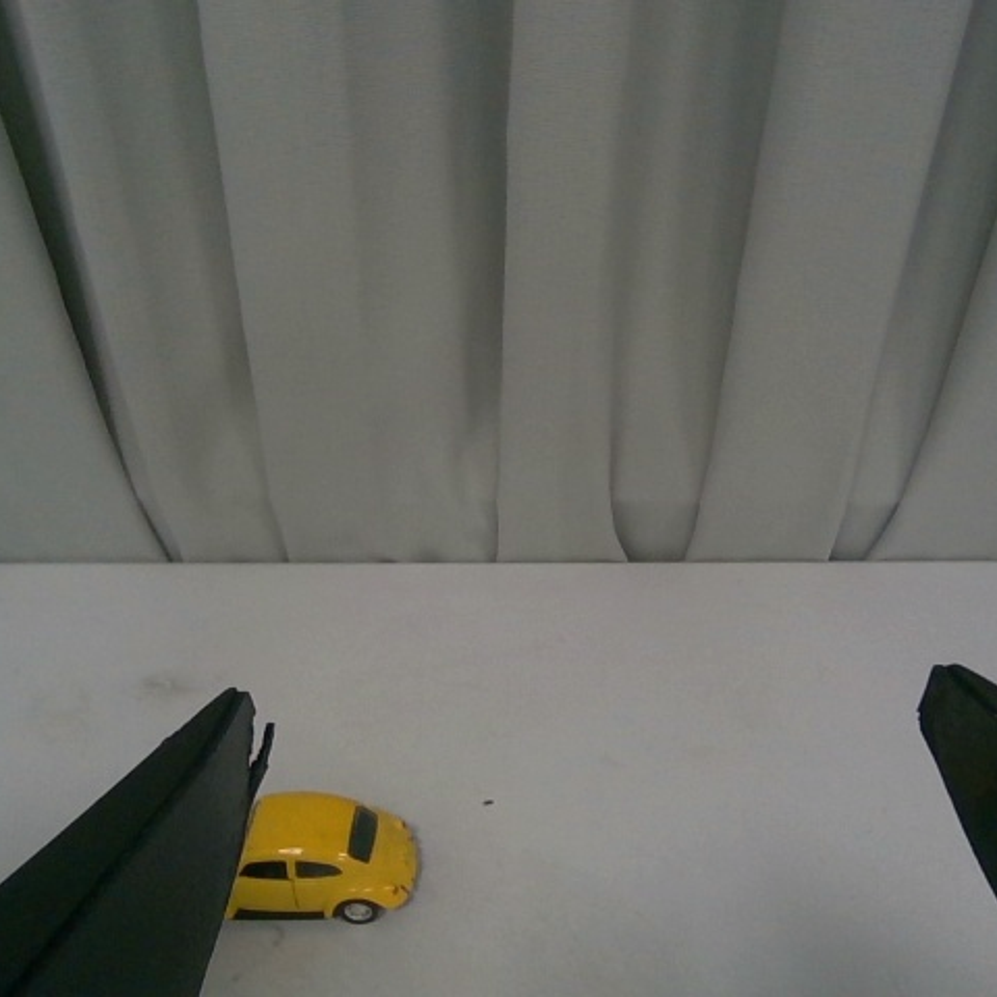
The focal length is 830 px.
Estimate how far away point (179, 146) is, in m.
0.412
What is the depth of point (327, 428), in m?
0.499
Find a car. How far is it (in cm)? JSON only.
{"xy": [333, 856], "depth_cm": 32.9}
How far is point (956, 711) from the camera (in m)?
0.095
